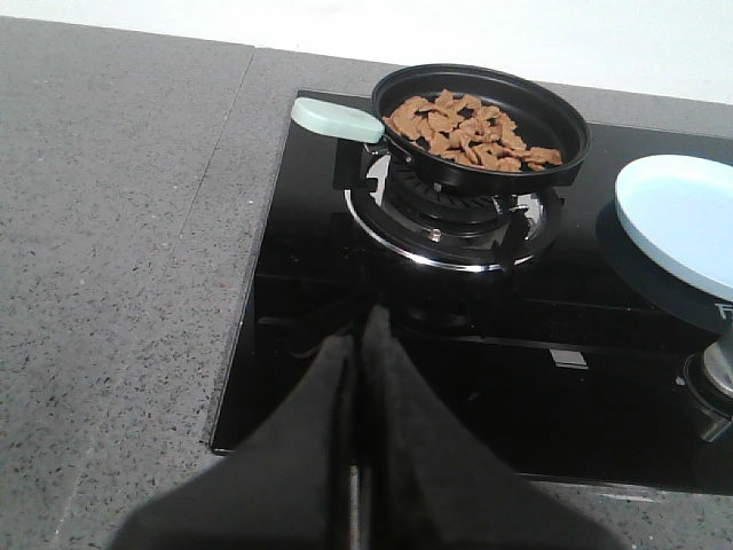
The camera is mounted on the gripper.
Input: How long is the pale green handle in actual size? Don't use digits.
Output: Six centimetres
